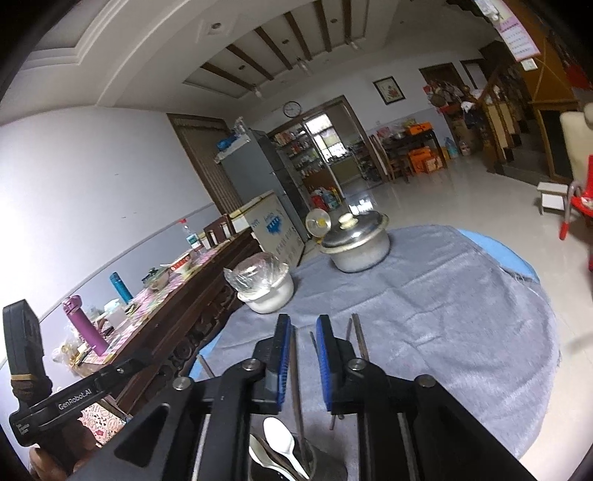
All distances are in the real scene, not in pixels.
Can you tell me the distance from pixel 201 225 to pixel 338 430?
2413 mm

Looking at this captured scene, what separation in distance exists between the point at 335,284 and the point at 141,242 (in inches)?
65.93

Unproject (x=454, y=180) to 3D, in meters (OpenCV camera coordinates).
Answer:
(2.195, -1.161, 2.559)

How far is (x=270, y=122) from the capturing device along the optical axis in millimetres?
4157

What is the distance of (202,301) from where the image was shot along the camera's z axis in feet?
2.376

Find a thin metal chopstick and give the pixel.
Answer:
(296, 384)

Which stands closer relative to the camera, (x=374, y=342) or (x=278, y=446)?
(x=278, y=446)

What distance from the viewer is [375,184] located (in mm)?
4476

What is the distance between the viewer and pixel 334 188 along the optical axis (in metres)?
4.580

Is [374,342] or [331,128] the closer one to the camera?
[374,342]

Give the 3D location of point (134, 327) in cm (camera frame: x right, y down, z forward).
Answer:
(-49.1, 19.7, 52.4)

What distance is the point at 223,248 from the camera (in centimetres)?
92.1

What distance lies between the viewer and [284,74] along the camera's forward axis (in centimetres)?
307.3

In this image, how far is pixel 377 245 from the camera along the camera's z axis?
23.28 inches

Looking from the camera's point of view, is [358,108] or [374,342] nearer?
[374,342]

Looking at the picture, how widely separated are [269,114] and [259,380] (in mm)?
5119

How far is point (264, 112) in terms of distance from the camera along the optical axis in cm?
404.1

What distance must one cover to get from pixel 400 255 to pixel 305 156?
452.5cm
